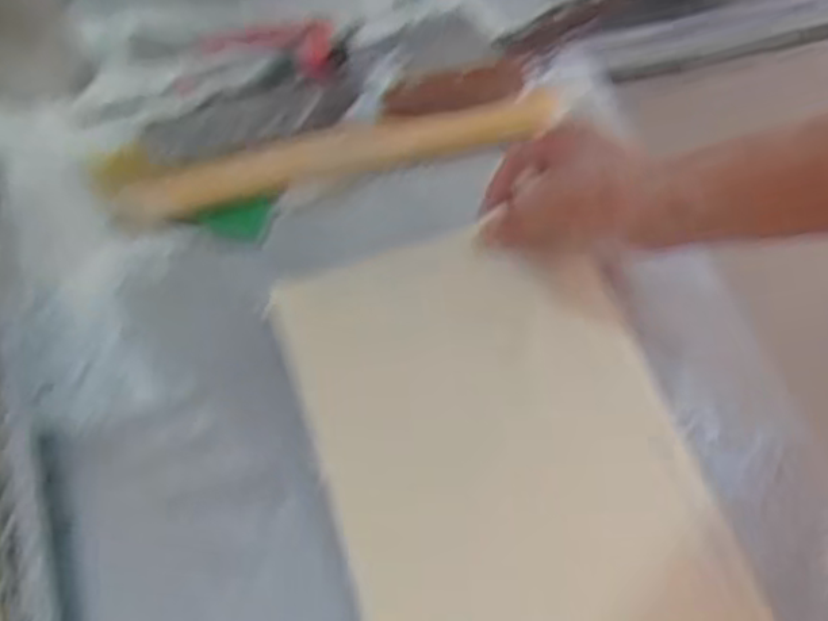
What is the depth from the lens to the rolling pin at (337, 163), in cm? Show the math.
Edges: (116, 207), (561, 102)
Physical size across the view ~ 33.9 cm
Size in the image = sqrt((561 - 116)**2 + (207 - 102)**2) = 457 px
Focal length ~ 930 px
Distance from the camera = focal length * physical size / size in the image = 930 * 33.9 / 457 = 69.0 cm
